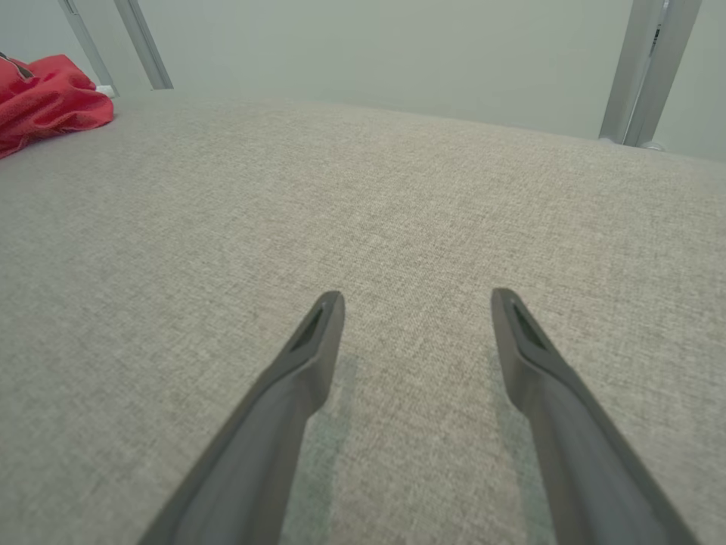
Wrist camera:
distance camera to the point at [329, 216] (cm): 18.5
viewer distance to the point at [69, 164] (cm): 29.2
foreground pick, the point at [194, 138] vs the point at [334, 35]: point at [194, 138]
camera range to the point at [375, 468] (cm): 9.5
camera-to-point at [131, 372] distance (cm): 13.2
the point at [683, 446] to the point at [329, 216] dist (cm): 15.7
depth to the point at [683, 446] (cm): 8.4
